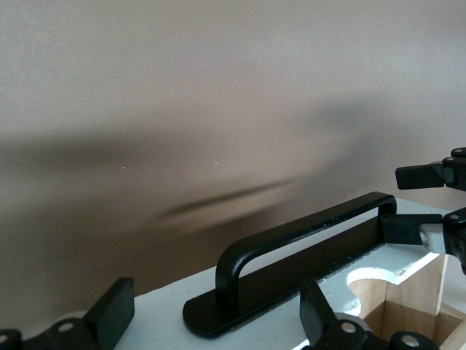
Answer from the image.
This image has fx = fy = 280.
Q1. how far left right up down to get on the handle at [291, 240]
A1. Needs 4.4 cm to the right and 2.4 cm up to point at the handle at [291, 240].

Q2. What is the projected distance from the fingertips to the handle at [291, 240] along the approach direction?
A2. Something like 0.6 cm.

